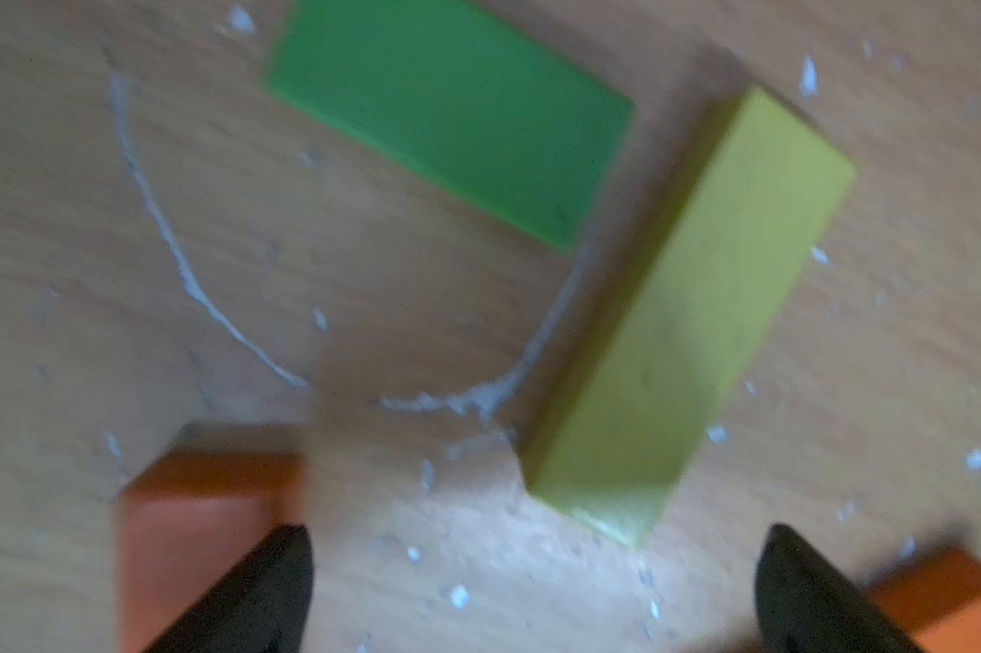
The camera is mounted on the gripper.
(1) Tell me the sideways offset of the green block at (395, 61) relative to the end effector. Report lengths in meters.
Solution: 0.022 m left
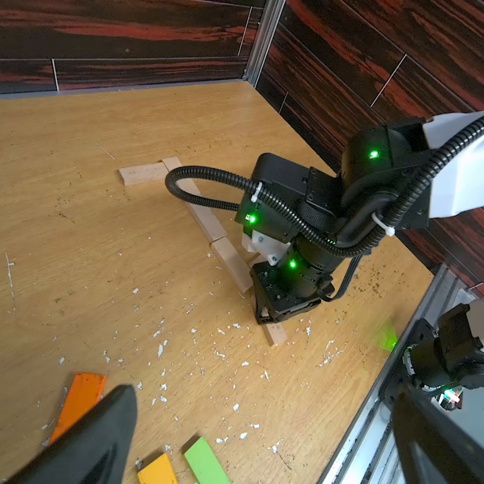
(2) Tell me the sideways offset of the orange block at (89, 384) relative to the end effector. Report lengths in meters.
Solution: 0.176 m left
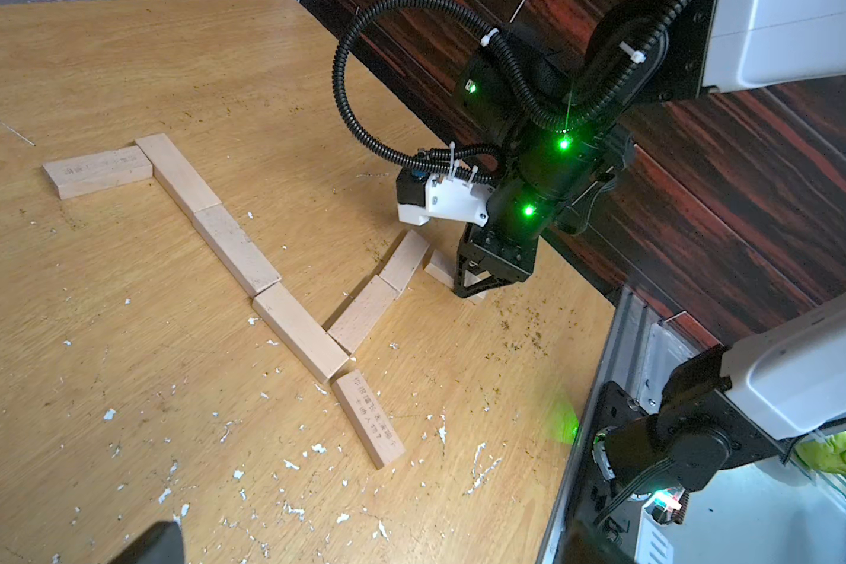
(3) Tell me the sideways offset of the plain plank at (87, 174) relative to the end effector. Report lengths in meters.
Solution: 0.228 m left
